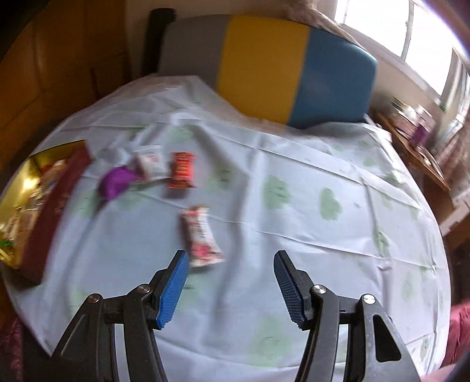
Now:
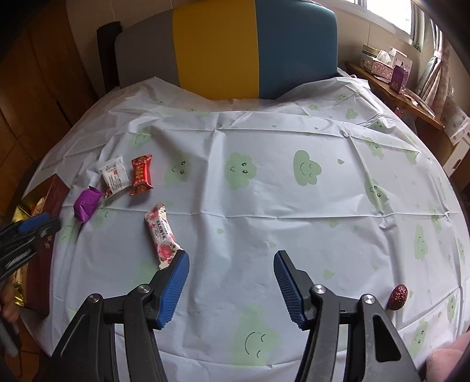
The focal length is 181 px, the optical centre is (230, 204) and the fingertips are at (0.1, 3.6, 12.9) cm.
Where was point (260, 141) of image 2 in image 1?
[294, 170]
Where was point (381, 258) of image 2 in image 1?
[375, 292]
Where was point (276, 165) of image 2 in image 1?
[305, 196]
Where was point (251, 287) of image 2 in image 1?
[274, 297]
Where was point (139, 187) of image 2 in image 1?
[180, 182]
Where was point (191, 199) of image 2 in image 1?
[231, 207]
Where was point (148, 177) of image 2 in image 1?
[191, 175]
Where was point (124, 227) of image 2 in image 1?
[156, 217]
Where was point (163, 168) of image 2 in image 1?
[205, 171]
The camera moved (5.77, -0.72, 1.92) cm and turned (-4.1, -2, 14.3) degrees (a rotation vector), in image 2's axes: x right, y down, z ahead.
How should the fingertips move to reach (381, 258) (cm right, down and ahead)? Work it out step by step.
Match in image 1: (375, 292)
Lens distortion: too large to triangulate
Depth ≈ 16.2 cm
Right of the camera ≈ 19.1 cm
Down from the camera ≈ 6.7 cm
Offset = (right, down, depth) − fingertips = (19.1, 6.7, 16.2) − (0.1, 3.6, 12.9) = (19.0, 3.1, 3.3) cm
Would closing now pinch that exact spot? no
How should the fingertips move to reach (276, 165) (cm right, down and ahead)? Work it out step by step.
Match in image 1: (305, 196)
Lens distortion: too large to triangulate
Depth ≈ 24.9 cm
Right of the camera ≈ 6.5 cm
Down from the camera ≈ -5.6 cm
Offset = (right, down, depth) − fingertips = (6.5, -5.6, 24.9) − (0.1, 3.6, 12.9) = (6.4, -9.2, 12.0) cm
Would closing now pinch that exact spot? no
